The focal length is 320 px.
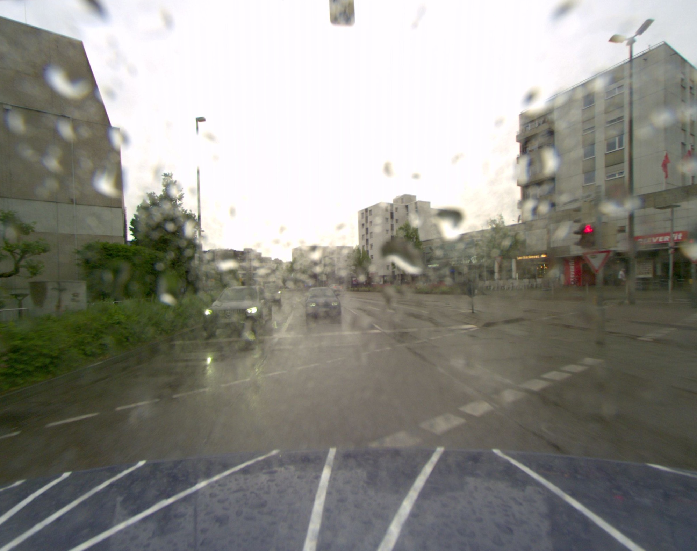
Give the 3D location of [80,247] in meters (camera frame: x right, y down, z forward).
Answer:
(-14.87, -1.52, 17.03)

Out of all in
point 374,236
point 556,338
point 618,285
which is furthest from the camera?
point 374,236

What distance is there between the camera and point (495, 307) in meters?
17.5

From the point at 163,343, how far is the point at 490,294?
2602 cm

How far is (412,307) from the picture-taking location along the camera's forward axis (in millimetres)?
19047

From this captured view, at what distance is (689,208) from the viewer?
25.7 metres

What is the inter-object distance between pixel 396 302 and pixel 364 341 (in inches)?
570

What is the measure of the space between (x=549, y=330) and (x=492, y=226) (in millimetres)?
32481

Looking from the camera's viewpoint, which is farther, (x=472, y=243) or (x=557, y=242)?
(x=472, y=243)

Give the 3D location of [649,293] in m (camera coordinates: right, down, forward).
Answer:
(19.91, 1.26, 22.05)

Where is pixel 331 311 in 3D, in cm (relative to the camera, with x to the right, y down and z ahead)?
(-90, 184, 1595)

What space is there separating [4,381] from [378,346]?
7130 mm

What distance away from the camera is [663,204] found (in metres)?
26.9

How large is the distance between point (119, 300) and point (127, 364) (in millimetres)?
11123

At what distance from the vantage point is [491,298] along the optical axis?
24.5 m

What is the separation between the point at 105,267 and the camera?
1484 cm

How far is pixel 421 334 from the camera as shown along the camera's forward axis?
1013cm

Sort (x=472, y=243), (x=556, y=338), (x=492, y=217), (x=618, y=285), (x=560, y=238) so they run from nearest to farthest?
(x=556, y=338)
(x=618, y=285)
(x=560, y=238)
(x=492, y=217)
(x=472, y=243)

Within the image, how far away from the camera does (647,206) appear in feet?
91.0

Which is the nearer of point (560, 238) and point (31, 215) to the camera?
point (31, 215)

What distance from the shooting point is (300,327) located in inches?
489

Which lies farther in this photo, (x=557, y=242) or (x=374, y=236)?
(x=374, y=236)

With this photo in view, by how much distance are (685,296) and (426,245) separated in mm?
35372
